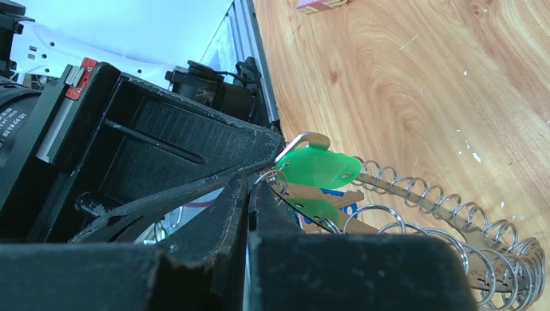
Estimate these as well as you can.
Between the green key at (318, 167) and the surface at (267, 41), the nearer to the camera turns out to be the green key at (318, 167).
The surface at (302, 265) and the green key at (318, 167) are 12.8 cm apart.
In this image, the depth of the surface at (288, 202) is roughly 15.8 cm.
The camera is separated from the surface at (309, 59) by 46.9 cm.
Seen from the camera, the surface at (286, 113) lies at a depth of 49.3 cm.
